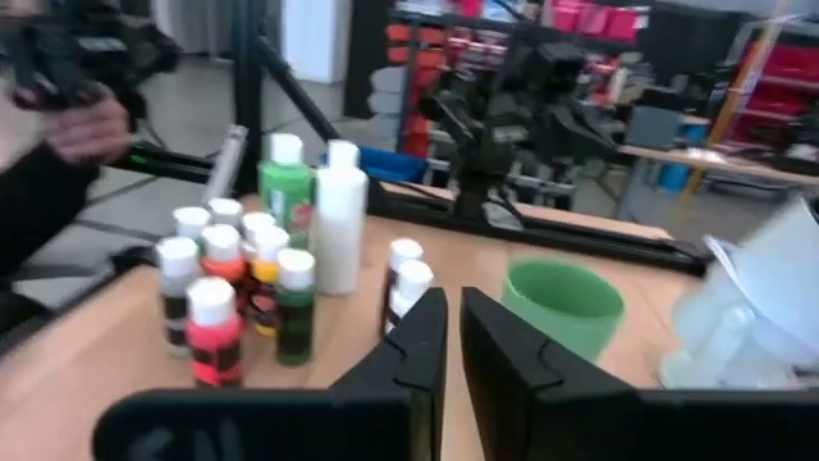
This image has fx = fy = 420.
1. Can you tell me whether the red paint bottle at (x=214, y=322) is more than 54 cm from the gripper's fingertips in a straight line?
No.
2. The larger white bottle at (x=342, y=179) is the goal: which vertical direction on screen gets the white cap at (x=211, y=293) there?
Up.
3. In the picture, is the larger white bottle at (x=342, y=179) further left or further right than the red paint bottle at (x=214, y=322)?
Right.
